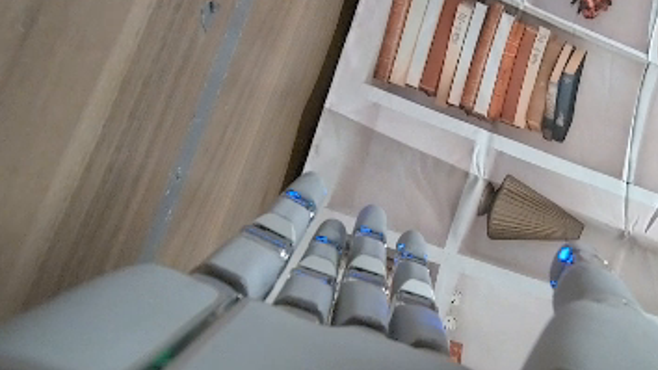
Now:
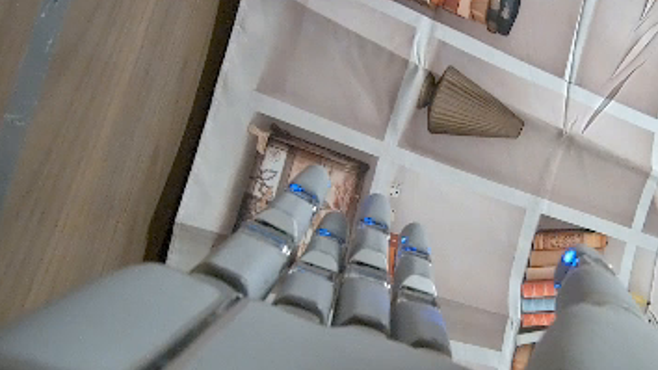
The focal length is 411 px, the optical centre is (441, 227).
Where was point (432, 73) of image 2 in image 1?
[491, 182]
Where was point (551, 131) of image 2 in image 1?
[612, 232]
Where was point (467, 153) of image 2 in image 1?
[527, 257]
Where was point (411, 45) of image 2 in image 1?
[471, 157]
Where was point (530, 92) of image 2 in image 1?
[589, 194]
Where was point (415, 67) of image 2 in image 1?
[475, 178]
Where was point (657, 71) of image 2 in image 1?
out of view
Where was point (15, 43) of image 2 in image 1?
[144, 219]
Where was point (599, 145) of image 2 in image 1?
out of view
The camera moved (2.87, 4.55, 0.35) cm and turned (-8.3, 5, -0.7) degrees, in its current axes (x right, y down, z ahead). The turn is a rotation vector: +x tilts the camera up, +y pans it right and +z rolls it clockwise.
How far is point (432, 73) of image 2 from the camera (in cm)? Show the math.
In image 1: (491, 182)
Lens distortion: small, but non-square pixels can throw off triangulation
Estimated depth ≈ 47.5 cm
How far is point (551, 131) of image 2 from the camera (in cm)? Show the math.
In image 1: (612, 232)
Lens distortion: small, but non-square pixels can throw off triangulation
Estimated depth ≈ 52.4 cm
